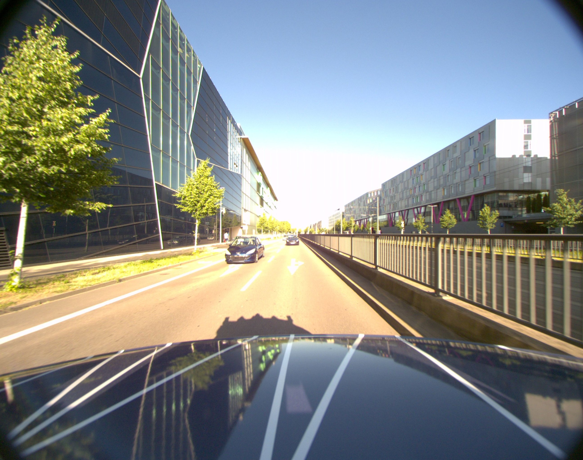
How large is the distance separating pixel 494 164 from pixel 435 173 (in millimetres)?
19919

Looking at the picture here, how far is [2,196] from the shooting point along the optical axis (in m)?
4.78

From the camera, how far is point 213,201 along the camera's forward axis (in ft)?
50.3

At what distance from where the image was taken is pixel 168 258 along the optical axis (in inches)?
523

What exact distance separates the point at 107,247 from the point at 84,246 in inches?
55.3

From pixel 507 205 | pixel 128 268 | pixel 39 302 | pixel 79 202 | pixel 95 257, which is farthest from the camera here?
pixel 507 205

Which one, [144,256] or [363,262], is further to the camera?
[144,256]

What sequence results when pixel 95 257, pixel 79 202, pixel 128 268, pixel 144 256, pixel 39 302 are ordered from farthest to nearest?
pixel 144 256 → pixel 95 257 → pixel 128 268 → pixel 79 202 → pixel 39 302

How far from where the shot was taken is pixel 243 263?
10777 millimetres

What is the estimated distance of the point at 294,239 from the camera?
29.1 m

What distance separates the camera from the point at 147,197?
1636 centimetres

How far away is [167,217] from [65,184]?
13.1m

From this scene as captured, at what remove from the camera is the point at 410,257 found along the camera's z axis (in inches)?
159

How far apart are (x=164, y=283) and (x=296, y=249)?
14.3 meters

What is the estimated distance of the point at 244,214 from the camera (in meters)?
47.3

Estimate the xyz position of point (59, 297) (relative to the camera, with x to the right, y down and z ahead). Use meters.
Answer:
(-6.53, 1.81, 5.73)

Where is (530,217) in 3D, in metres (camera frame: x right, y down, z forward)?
(49.40, -3.13, 42.59)

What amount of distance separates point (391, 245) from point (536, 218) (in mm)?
56829

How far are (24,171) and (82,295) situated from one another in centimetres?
356

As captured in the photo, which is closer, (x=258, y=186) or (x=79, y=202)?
(x=79, y=202)

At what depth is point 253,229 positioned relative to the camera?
58.1 m

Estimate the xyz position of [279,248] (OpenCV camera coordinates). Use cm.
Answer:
(-140, 182, 2247)

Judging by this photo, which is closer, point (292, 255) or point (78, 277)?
point (78, 277)
